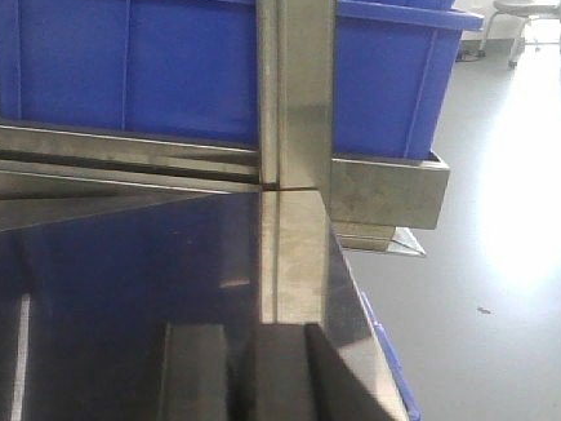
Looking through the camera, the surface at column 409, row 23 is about 60.2 cm away.
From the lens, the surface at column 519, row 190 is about 261.9 cm away.
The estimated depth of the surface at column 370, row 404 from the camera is 9.1 cm.
